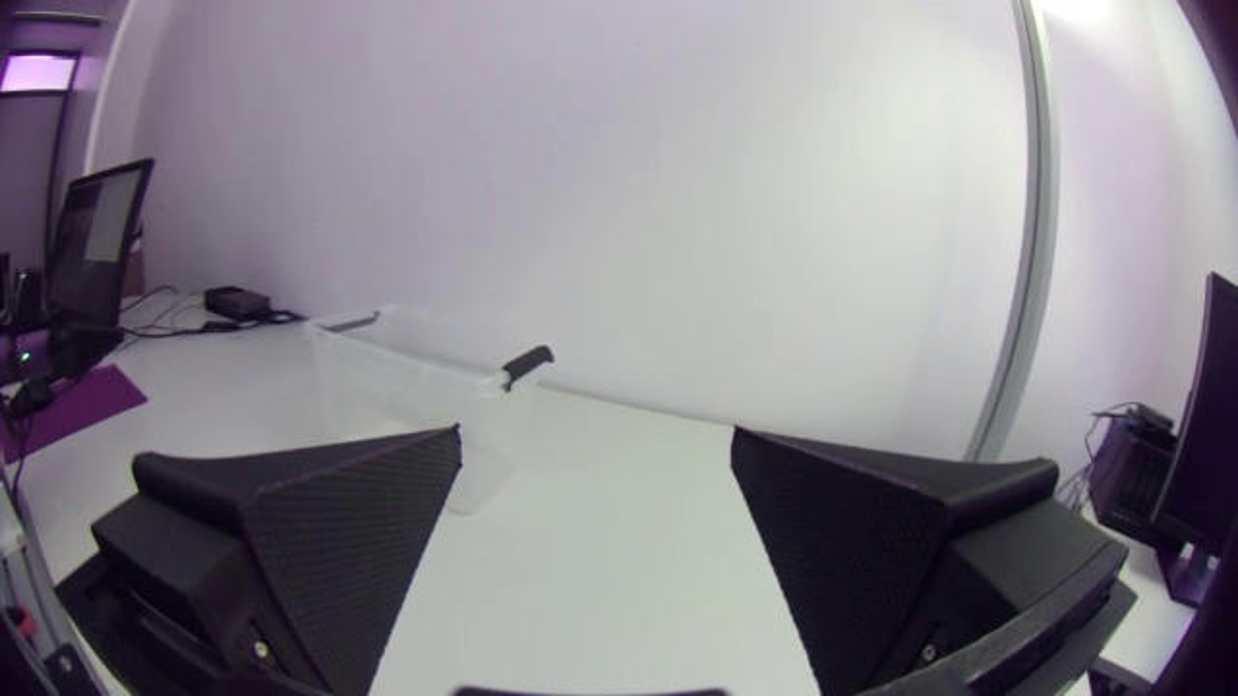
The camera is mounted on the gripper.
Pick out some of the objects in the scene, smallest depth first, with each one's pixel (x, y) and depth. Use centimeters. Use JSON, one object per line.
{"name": "clear plastic bin", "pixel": [385, 368], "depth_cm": 41.7}
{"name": "black handle", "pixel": [532, 358], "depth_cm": 47.6}
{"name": "black power adapter", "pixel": [238, 304], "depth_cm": 86.7}

